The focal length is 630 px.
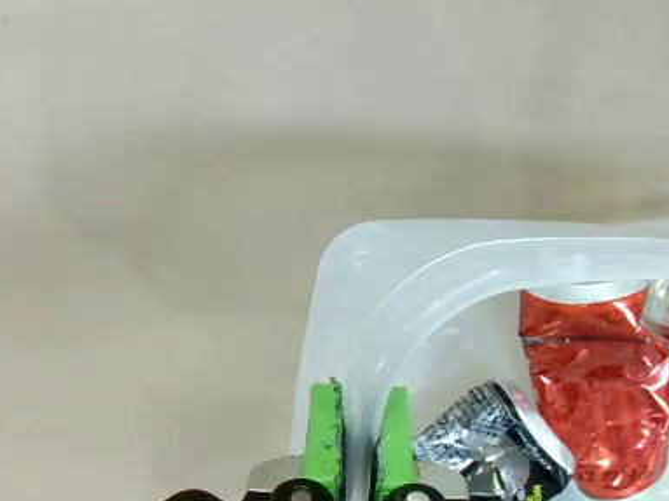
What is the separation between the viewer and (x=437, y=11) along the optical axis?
0.337 meters

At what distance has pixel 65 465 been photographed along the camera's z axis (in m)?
0.341

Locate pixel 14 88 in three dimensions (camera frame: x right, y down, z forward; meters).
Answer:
(-0.154, -0.080, 0.274)

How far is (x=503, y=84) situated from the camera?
1.199ft

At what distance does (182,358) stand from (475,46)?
0.247m

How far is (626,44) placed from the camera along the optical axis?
389mm

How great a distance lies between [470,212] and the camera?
384mm

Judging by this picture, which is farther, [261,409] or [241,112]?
[261,409]

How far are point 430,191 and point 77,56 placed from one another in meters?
0.210

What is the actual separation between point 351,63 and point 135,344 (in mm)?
193

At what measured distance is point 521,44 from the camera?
1.186 feet

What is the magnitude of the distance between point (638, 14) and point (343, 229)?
0.848 ft

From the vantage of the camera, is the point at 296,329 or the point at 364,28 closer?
the point at 364,28

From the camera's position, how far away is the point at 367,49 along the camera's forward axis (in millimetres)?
330

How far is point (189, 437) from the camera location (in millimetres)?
365

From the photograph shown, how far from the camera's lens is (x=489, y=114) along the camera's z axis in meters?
0.368

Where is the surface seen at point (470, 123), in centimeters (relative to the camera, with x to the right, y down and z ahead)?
(8.1, -7.6, 36.5)

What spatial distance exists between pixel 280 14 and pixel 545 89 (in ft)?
0.576

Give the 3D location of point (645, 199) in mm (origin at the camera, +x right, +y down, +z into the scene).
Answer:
(234, -40, 437)

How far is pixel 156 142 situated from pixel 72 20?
0.248ft
